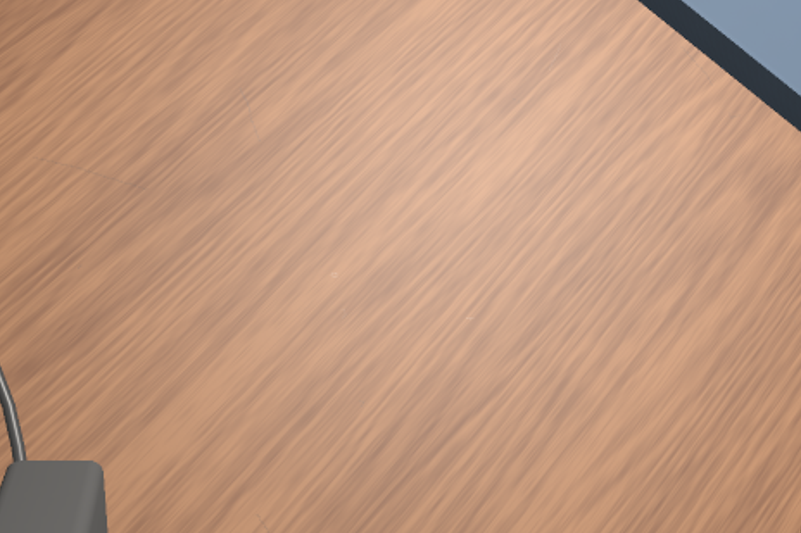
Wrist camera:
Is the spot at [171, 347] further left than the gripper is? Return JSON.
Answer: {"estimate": true}
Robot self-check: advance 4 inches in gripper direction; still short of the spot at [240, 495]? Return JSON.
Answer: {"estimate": true}
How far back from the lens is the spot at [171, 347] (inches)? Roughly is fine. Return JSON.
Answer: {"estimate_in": 16}
